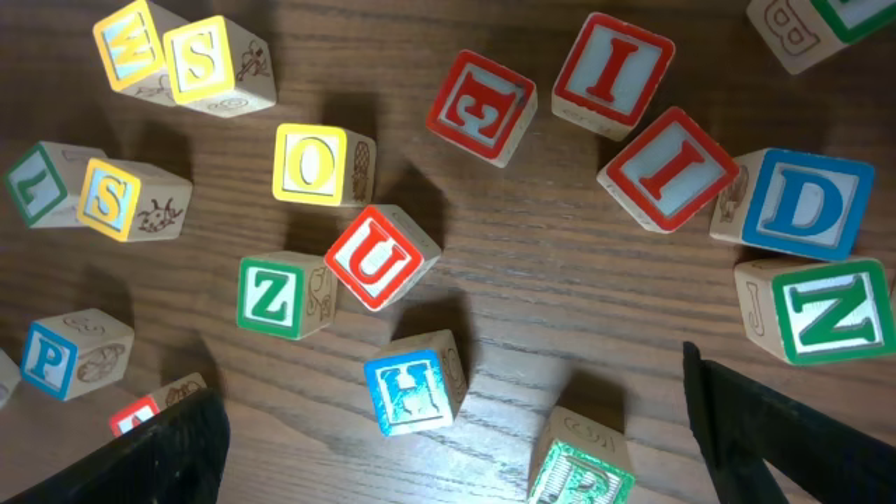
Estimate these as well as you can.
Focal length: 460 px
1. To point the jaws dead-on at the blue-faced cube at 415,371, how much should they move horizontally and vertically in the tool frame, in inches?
0.4 in left, then 1.6 in down
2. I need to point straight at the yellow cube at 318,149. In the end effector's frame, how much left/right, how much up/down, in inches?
1.9 in left, then 1.3 in up
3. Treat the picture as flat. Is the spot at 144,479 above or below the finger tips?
below
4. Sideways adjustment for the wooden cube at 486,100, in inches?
0.6 in right
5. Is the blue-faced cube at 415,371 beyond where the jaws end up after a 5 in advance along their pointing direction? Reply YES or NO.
NO
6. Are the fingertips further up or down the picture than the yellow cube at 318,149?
down
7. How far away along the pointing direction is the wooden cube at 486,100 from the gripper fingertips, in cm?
9.3 cm
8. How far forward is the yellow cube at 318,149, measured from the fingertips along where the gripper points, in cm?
10.1 cm
